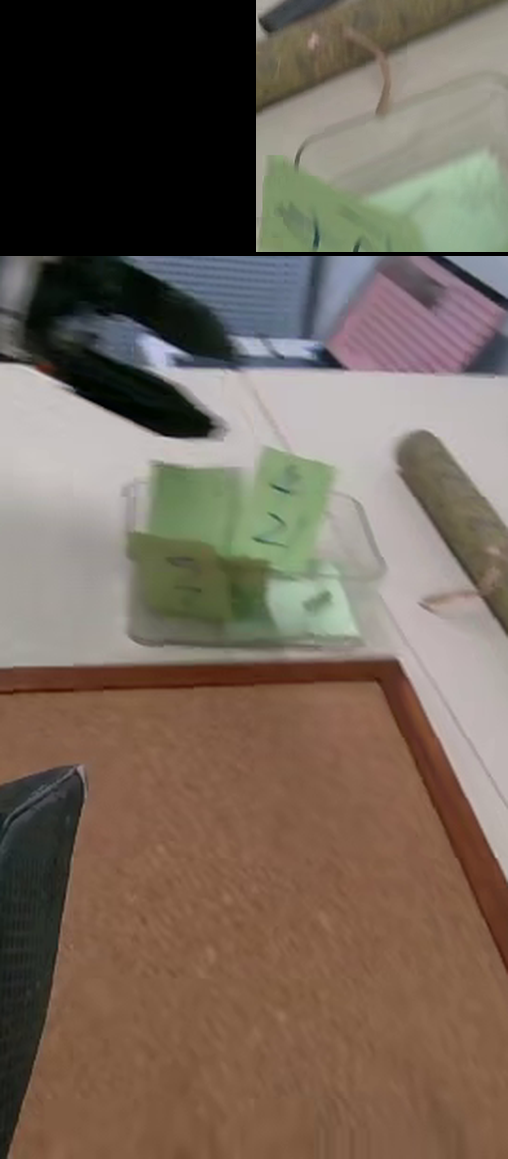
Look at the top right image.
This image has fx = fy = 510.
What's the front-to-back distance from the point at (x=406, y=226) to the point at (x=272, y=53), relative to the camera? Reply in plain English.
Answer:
Subtracting the depth of the point at (x=406, y=226) from that of the point at (x=272, y=53) gives 8 centimeters.
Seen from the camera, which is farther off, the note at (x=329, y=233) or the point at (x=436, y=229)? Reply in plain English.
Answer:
Of the note at (x=329, y=233) and the point at (x=436, y=229), the one with the larger depth is the point at (x=436, y=229).
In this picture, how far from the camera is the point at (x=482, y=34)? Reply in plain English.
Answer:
Looking through the camera, the point at (x=482, y=34) is about 34 centimeters away.
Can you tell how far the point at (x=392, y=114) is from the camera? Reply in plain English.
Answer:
The camera is separated from the point at (x=392, y=114) by 31 centimeters.
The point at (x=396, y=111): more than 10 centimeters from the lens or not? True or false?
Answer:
True.
